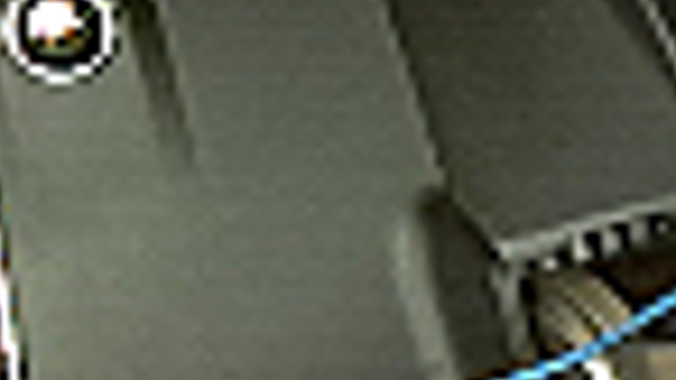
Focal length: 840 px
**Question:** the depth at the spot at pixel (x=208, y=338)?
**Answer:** 40.7cm

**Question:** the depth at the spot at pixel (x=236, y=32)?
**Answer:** 44.1cm

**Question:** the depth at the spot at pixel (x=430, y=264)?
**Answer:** 41.7cm

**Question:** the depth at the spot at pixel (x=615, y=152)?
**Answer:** 49.4cm

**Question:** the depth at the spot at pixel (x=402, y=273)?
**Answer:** 42.0cm

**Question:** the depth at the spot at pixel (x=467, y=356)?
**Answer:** 40.7cm

